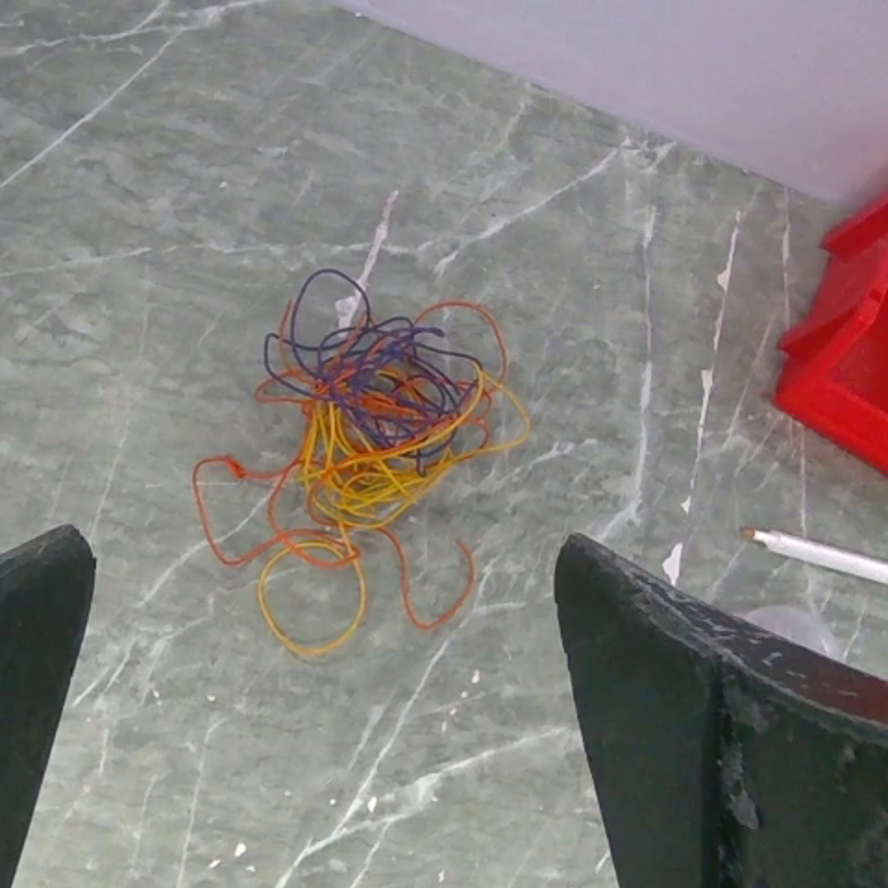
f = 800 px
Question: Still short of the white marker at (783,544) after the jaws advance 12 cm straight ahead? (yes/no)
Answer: yes

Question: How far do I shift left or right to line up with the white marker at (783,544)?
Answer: 25.6 cm right

